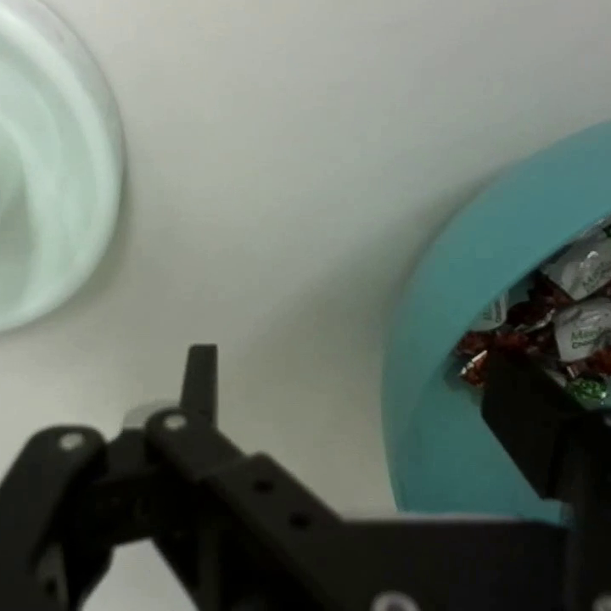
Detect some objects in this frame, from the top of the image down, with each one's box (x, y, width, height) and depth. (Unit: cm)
1. wrapped candy: [469, 294, 39, 38]; 22.3 cm
2. wrapped candy: [507, 300, 49, 33]; 22.5 cm
3. wrapped candy: [455, 332, 40, 24]; 23.9 cm

